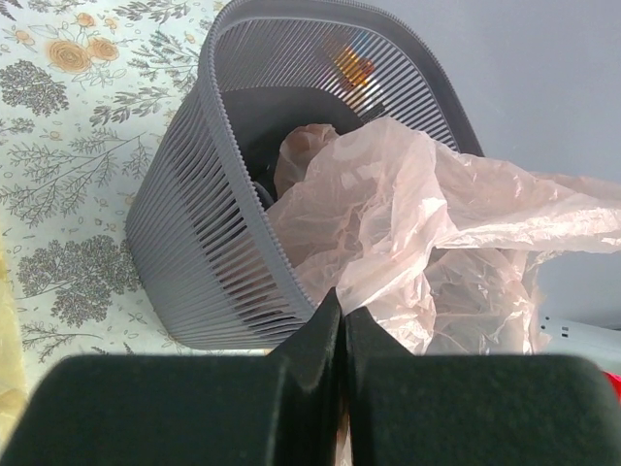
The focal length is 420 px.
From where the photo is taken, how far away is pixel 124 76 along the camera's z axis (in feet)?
1.722

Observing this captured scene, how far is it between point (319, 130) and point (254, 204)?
224 mm

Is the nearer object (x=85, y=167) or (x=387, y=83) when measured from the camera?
(x=387, y=83)

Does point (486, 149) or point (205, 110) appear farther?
point (486, 149)

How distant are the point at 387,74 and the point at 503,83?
458mm

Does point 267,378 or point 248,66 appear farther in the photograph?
point 248,66

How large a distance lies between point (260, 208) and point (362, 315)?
0.405 ft

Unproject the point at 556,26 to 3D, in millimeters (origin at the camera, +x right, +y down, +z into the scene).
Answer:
(399, -336, 640)

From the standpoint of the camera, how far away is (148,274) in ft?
1.423

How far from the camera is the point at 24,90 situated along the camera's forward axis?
1.502 ft

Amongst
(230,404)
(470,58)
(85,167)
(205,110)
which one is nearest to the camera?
(230,404)

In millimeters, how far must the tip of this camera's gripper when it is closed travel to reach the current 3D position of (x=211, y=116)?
135

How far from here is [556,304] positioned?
87.5 cm

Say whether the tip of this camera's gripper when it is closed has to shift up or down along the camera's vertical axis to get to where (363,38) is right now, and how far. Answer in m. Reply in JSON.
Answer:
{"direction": "up", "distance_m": 0.187}

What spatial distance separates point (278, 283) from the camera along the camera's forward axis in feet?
0.757

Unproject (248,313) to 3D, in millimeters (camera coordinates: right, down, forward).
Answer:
(-43, 57, 301)

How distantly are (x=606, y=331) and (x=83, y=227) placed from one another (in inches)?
26.11

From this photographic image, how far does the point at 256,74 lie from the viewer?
1.149 ft

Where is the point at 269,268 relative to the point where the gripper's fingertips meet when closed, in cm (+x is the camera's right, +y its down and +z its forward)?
(-3.4, -0.1, 8.2)

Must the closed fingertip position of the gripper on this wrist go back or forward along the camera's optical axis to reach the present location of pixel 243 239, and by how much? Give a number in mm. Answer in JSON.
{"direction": "forward", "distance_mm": 117}

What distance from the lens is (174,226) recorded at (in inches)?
13.39

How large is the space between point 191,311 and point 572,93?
0.693 m

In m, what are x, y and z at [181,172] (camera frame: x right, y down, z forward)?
(-0.091, -0.043, 0.309)

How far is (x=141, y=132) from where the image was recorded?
1.688 ft

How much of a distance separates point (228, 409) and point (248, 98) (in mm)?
373

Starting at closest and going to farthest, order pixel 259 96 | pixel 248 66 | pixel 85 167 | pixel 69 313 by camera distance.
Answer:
pixel 248 66, pixel 259 96, pixel 69 313, pixel 85 167

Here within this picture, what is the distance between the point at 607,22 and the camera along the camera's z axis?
59.6cm
